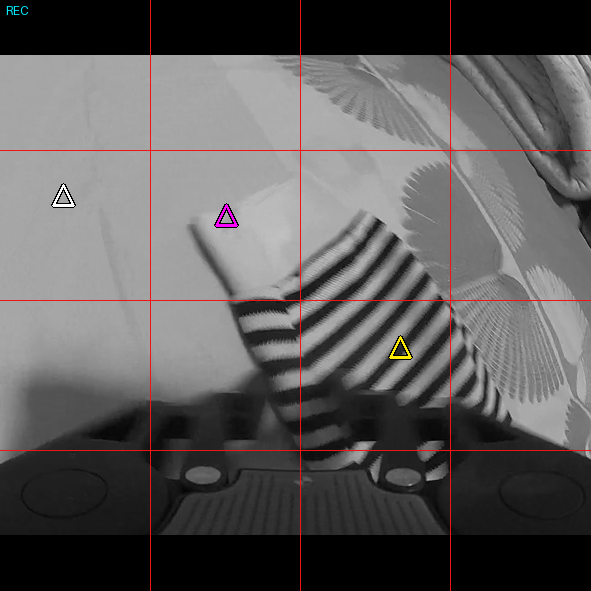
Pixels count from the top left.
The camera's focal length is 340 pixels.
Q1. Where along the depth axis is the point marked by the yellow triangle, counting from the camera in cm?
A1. Roughly 20.1 centimeters.

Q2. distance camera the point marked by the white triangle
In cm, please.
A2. Depth: 17.7 centimeters.

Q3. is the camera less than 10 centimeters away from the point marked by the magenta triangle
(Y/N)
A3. N

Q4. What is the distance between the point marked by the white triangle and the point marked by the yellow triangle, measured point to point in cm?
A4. About 23.8 centimeters.

